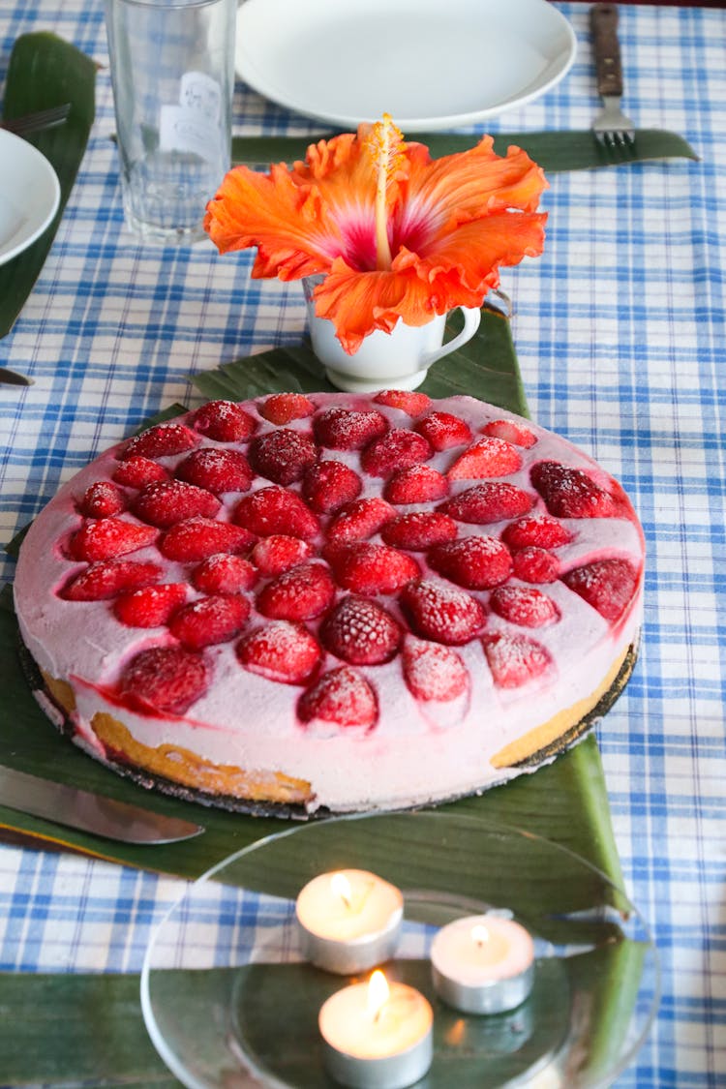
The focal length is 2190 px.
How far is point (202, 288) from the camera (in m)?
1.183
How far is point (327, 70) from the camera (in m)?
1.297
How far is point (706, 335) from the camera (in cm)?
114.1
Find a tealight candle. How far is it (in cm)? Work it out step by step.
Location: (348, 921)
Endpoints: (299, 935), (403, 905)
Size in pixels = √((403 − 299)² + (935 − 905)²) = 108 px
True size ≈ 3.8 cm
Distance from the camera = focal length × true size ÷ size in pixels = 2190 × 3.8 ÷ 108 = 77.1 cm
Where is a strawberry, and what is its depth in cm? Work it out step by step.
Location: (110, 580)
Endpoints: (61, 591), (160, 567)
Size in pixels = √((160 − 61)² + (591 − 567)²) = 102 px
True size ≈ 4.1 cm
Distance from the camera = focal length × true size ÷ size in pixels = 2190 × 4.1 ÷ 102 = 88.0 cm
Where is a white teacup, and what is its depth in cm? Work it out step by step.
Location: (385, 349)
Endpoints: (316, 354), (470, 339)
Size in pixels = √((470 − 316)² + (354 − 339)²) = 155 px
True size ≈ 7.6 cm
Distance from the camera = focal length × true size ÷ size in pixels = 2190 × 7.6 ÷ 155 = 107.4 cm
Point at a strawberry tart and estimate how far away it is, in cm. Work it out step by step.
Location: (333, 600)
Endpoints: (19, 618), (638, 583)
Size in pixels = √((638 − 19)² + (618 − 583)²) = 620 px
True size ≈ 24.8 cm
Distance from the camera = focal length × true size ÷ size in pixels = 2190 × 24.8 ÷ 620 = 87.6 cm
